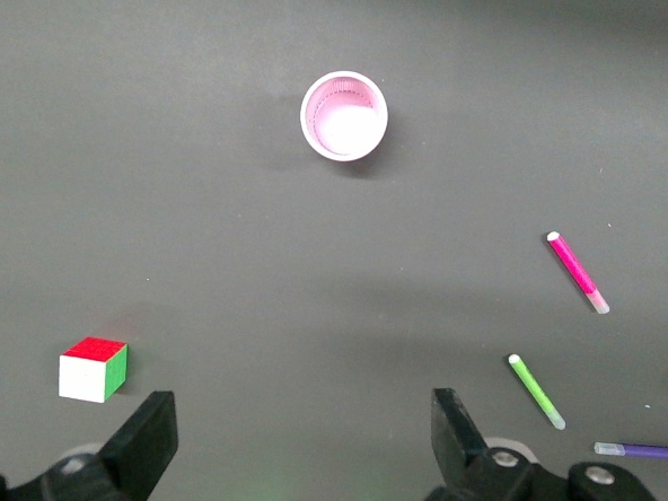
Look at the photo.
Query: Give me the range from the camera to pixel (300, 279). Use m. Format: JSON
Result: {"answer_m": 0.587}
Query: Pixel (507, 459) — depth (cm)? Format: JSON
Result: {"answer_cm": 10.3}
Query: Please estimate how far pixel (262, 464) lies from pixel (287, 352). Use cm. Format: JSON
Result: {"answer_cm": 18.5}
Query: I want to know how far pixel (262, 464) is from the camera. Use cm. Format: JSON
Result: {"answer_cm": 64.6}
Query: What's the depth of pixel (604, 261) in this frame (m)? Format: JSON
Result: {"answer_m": 0.570}
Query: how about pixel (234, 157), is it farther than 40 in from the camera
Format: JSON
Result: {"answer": false}
